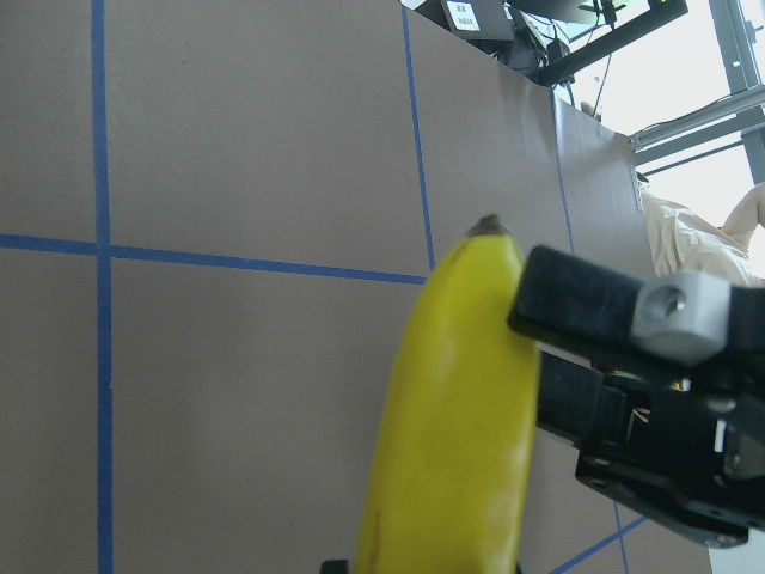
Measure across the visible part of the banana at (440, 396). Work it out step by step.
Real span ≈ 4.1 cm
Edge pixels: (388, 389), (536, 410)
Apparent span = √((536 − 388)² + (410 − 389)²) = 149 px
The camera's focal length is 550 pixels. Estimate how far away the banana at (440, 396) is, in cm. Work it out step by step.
Depth = focal length × real span ÷ apparent span = 550 × 4.1 ÷ 149 = 15.1 cm
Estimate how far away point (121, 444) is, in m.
0.408
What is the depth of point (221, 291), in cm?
49.0
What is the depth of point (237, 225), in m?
0.514
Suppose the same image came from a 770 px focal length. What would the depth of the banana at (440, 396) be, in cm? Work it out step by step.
Depth = focal length × real span ÷ apparent span = 770 × 4.1 ÷ 149 = 21.2 cm
